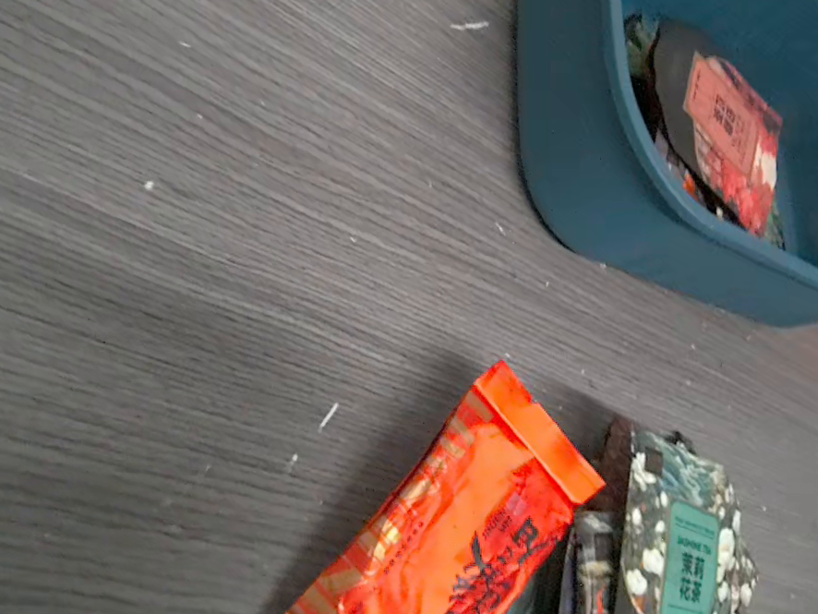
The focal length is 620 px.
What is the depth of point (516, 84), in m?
0.27
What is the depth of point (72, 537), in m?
0.15
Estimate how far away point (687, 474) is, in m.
0.23
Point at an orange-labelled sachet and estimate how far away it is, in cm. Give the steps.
Location: (417, 591)
Edge pixels: (378, 510), (502, 612)
Apparent size = sqrt((502 - 378)**2 + (612 - 510)**2) = 161 px
True size ~ 4.9 cm
Depth = focal length * true size / apparent size = 620 * 4.9 / 161 = 18.9 cm
